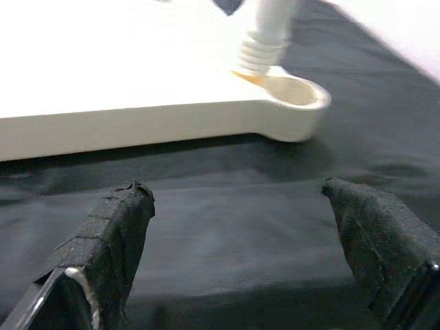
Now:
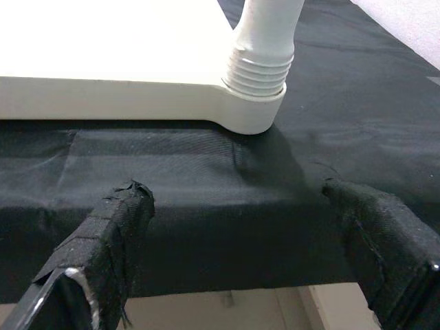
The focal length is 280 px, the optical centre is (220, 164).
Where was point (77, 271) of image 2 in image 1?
on the gripper
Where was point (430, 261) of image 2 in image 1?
on the gripper
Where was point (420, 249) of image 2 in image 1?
on the gripper
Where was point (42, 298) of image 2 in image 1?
on the gripper
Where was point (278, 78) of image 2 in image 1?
moved
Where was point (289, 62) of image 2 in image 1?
moved
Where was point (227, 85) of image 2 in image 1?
moved
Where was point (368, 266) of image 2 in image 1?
on the gripper
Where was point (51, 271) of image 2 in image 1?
on the gripper
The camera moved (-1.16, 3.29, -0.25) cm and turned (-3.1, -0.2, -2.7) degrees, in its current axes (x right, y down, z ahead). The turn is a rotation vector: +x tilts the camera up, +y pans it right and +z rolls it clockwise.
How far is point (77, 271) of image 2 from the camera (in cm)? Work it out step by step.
In image 1: it moves with the camera, so can't triangulate
Depth ~ 5.9 cm
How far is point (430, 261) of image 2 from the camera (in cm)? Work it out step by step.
In image 1: it moves with the camera, so can't triangulate
Depth ~ 6.2 cm
